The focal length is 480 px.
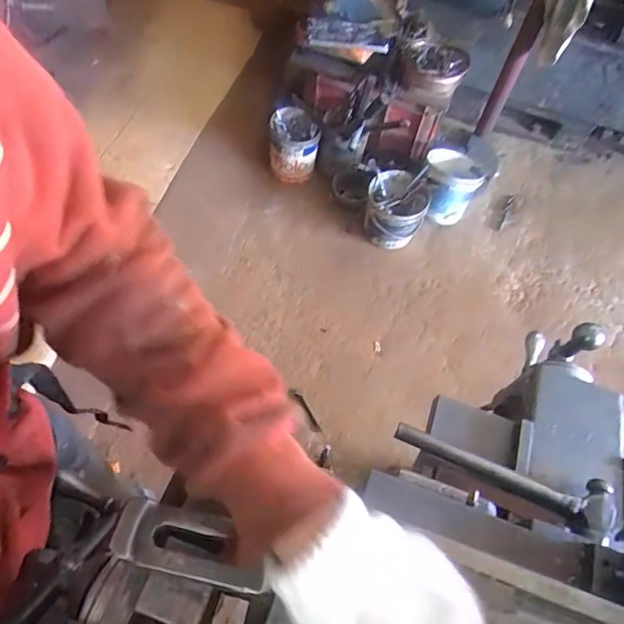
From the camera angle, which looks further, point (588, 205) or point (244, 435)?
point (588, 205)

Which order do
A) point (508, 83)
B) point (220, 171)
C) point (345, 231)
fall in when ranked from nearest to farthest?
point (508, 83) → point (345, 231) → point (220, 171)

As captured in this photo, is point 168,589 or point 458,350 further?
point 458,350

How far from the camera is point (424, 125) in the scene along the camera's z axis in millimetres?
1553

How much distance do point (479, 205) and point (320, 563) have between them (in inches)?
66.91

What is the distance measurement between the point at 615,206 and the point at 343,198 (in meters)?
0.905

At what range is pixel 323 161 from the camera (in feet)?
5.230

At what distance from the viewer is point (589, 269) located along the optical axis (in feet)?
4.897

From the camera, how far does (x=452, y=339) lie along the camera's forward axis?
55.69 inches

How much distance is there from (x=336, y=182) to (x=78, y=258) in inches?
56.36

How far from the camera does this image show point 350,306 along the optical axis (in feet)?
4.840

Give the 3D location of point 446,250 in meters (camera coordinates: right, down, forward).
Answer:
(0.441, -0.202, 1.581)

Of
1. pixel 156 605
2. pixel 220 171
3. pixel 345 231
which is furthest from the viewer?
pixel 220 171

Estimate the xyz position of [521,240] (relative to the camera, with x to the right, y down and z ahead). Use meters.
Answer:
(0.674, -0.231, 1.555)

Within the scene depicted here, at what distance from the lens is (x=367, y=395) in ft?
4.510

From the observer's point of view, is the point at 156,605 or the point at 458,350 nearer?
the point at 156,605

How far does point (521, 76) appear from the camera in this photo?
1539mm

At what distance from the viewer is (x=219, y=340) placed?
0.929 feet

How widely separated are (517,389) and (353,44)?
3.719 feet

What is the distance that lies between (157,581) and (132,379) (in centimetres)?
15.4

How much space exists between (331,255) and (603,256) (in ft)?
2.778

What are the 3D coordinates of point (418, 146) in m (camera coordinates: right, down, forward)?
(0.367, -0.570, 1.671)

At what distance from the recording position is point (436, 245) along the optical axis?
5.205 feet
